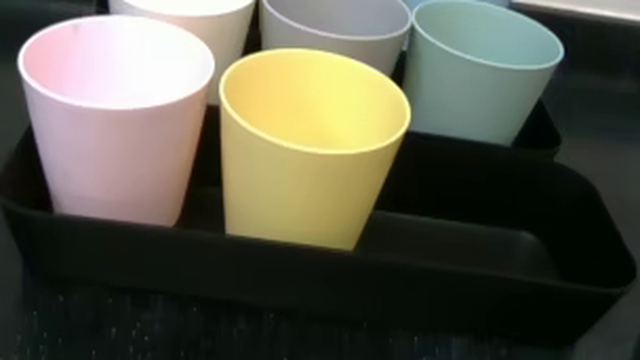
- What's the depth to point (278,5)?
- Around 0.380 m.
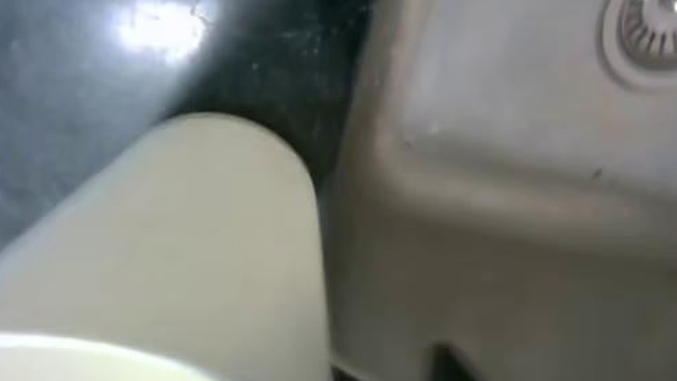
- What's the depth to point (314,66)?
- Around 0.125 m.
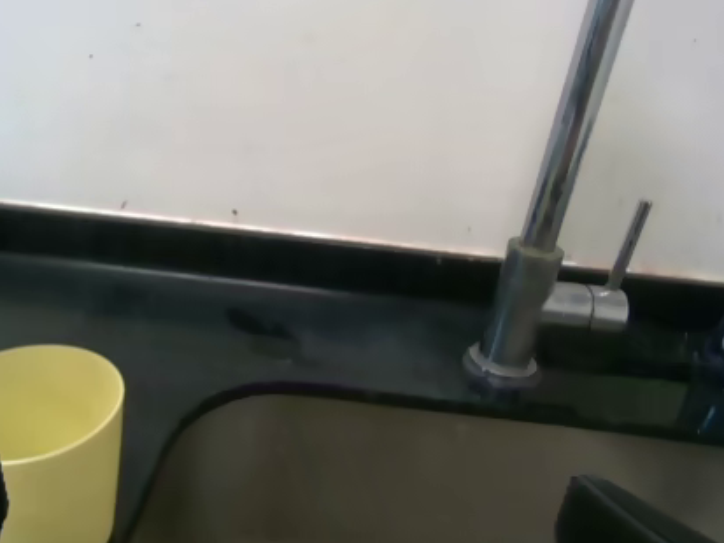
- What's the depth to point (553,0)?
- Around 0.457 m.
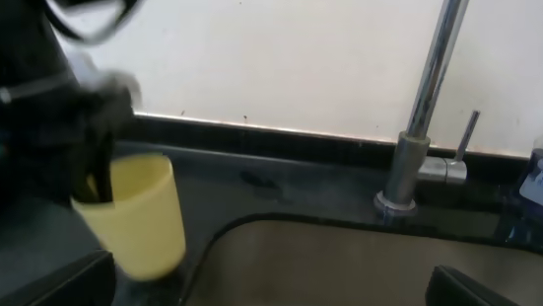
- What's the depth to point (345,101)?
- Around 0.494 m.
